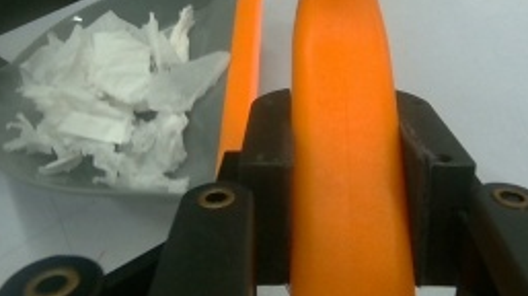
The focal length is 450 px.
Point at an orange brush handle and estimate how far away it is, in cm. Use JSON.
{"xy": [354, 292], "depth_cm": 7.4}
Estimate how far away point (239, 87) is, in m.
0.24
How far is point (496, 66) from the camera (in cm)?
29.2
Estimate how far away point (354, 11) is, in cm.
10.2
